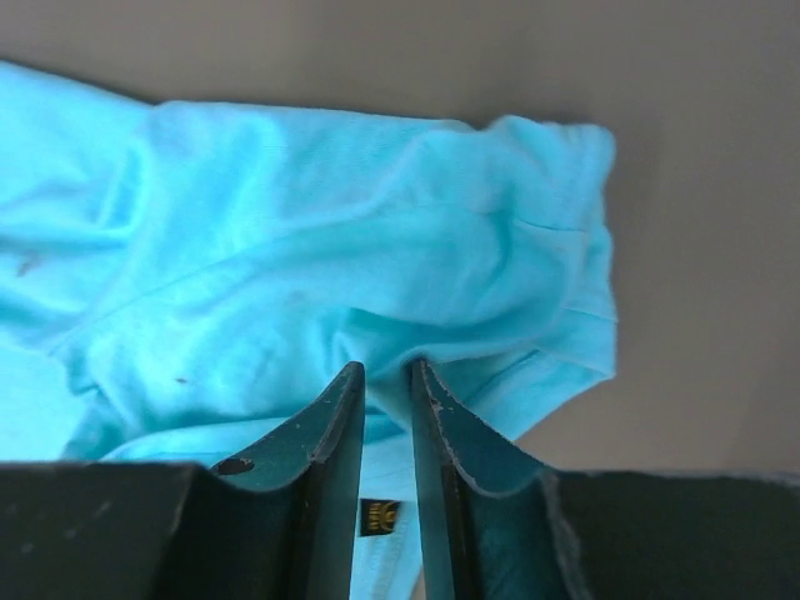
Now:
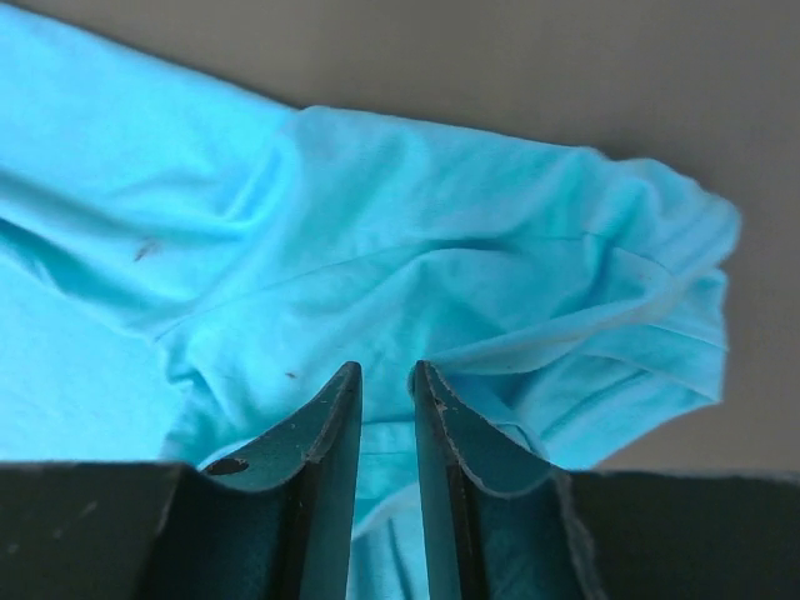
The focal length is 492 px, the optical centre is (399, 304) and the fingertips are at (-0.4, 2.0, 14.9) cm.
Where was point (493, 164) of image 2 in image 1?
[355, 144]
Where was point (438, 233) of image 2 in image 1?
[308, 221]
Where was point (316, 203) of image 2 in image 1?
[179, 202]
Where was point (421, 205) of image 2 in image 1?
[286, 194]
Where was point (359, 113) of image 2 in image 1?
[215, 104]
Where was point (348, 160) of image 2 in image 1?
[204, 154]
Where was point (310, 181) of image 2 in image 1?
[168, 180]
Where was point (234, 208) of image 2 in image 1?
[104, 214]
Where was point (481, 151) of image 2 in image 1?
[341, 132]
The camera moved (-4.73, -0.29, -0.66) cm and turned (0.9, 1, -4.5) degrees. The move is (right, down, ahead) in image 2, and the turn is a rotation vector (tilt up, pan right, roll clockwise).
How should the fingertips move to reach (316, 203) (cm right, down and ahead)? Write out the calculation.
In image 1: (179, 202)
Lens distortion: small
With the camera's turn undone = (179, 202) rotated by (-0.9, -1, 4.5) degrees = (178, 192)
Shift in x = 178 − 316 = -138 px
Pixels from centre = 178 − 399 = -221 px
Depth = (focal length × move right − pixels from centre × move ahead) / shift = (492 × (-4.73) − (-221) × (-0.66)) / (-138) = (-2327.16 − 145.86) / (-138) = -2473.02 / (-138) = 17.9 cm
Right of the camera = (x − centre x) × depth / focal length = (316 − 399) × 17.9 / 492 = -3.0 cm
Down from the camera = (y − centre y) × depth / focal length = (203 − 304) × 17.9 / 492 = -3.7 cm
Offset = (right, down, depth) − fingertips = (-3.0, -3.7, 17.9) − (-0.4, 2.0, 14.9) = (-2.6, -5.7, 3.0) cm
Is that point where the fingertips would close? no
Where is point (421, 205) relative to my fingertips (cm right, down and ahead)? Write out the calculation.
In image 1: (286, 194)
Lens distortion: small
With the camera's turn undone = (286, 194) rotated by (-0.9, -1, 4.5) degrees = (286, 193)
Shift in x = 286 − 421 = -135 px
Pixels from centre = 286 − 399 = -113 px
Depth = (focal length × move right − pixels from centre × move ahead) / shift = (492 × (-4.73) − (-113) × (-0.66)) / (-135) = (-2327.16 − 74.58) / (-135) = -2401.74 / (-135) = 17.8 cm
Right of the camera = (x − centre x) × depth / focal length = (421 − 399) × 17.8 / 492 = 0.8 cm
Down from the camera = (y − centre y) × depth / focal length = (205 − 304) × 17.8 / 492 = -3.6 cm
Offset = (right, down, depth) − fingertips = (0.8, -3.6, 17.8) − (-0.4, 2.0, 14.9) = (1.2, -5.6, 2.9) cm
Is that point where the fingertips would close? no
